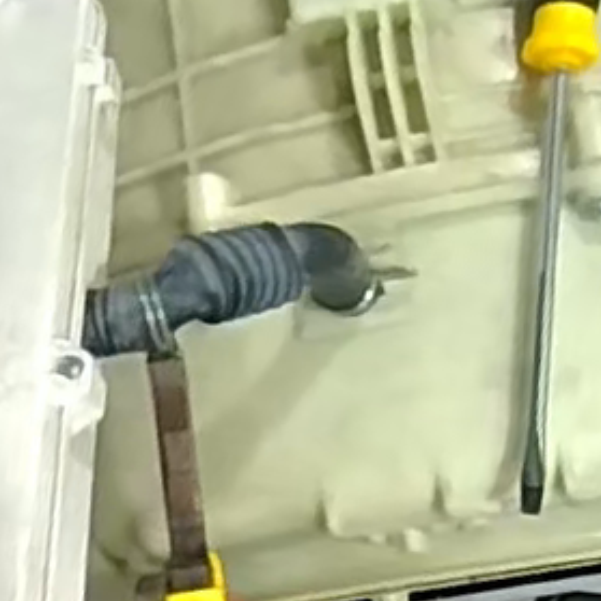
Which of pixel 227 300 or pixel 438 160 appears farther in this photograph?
pixel 438 160

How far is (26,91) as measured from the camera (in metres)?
0.417

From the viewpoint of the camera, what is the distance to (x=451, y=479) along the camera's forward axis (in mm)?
435

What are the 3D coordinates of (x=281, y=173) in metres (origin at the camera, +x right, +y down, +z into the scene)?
(-0.007, -0.045, 0.474)

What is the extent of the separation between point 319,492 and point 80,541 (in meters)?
0.118

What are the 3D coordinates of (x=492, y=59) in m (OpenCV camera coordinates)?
(0.066, -0.083, 0.463)

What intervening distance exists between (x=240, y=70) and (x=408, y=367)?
0.129 meters

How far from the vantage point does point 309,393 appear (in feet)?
1.488

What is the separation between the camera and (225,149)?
484 millimetres

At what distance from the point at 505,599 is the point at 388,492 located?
781mm

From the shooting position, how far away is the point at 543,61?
445mm

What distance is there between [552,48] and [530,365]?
10.5cm

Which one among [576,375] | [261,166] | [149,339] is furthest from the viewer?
[261,166]

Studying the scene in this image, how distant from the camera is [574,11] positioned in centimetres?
43.9

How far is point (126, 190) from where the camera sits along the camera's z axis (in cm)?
49.9

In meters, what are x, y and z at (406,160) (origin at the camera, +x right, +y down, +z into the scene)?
(0.036, -0.047, 0.453)

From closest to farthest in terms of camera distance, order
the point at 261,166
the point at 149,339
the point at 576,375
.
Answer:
1. the point at 149,339
2. the point at 576,375
3. the point at 261,166

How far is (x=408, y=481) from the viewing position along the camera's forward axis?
43.9cm

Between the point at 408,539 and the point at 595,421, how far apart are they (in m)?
0.082

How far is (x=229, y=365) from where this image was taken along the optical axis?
461mm

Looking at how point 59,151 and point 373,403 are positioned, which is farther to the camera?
point 373,403

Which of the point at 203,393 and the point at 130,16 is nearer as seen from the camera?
the point at 203,393

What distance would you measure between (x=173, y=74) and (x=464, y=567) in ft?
0.709
